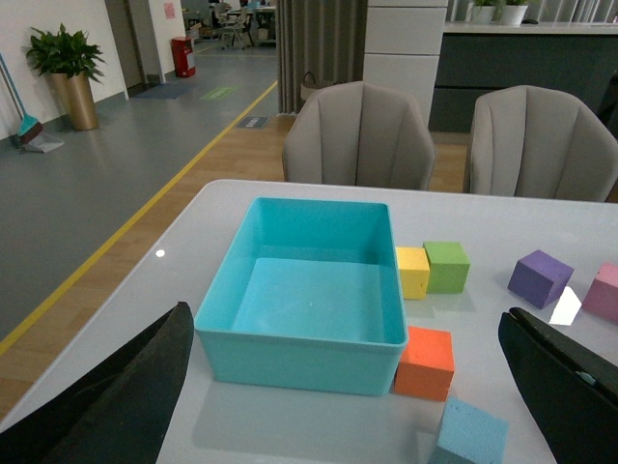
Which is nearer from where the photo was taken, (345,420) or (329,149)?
(345,420)

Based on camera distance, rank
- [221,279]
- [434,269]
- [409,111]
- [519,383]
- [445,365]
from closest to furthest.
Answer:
[519,383] < [445,365] < [221,279] < [434,269] < [409,111]

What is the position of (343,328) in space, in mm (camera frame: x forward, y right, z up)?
(545, 49, -128)

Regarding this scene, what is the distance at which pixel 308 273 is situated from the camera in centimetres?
65.6

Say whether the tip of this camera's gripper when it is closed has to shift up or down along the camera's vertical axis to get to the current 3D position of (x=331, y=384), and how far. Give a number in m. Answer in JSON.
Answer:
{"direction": "down", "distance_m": 0.148}

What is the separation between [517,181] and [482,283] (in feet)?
1.79

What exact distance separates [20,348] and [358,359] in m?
1.55

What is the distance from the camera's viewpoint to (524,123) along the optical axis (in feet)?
3.31

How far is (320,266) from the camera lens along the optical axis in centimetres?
67.1

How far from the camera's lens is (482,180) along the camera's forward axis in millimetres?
1015

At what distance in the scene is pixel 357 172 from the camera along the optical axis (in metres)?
1.07

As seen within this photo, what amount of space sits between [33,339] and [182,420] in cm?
138.7

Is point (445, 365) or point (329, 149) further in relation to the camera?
point (329, 149)

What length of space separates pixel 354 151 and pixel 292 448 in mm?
795

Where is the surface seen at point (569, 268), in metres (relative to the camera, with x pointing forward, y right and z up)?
(0.575, 0.393, -0.046)

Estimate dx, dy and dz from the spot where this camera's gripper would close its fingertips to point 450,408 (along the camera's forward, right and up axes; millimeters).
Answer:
(273, 130, -146)

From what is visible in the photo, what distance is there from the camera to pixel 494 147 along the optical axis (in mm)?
1011

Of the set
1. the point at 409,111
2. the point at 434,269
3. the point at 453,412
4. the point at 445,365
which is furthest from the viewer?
the point at 409,111

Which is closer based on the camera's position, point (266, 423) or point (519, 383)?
point (519, 383)

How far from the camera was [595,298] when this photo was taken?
0.56 m

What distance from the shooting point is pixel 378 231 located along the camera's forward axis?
2.171 ft

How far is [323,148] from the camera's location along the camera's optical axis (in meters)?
1.05

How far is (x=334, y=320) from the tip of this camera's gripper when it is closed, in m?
0.47

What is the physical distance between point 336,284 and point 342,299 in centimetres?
3.6

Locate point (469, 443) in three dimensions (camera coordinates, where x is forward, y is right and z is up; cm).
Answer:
(34.3, 14.5, -18.5)

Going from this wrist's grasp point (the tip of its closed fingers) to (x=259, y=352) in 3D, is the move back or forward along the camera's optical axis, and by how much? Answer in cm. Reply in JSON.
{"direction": "forward", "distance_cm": 32.2}

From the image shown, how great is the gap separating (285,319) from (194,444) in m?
0.20
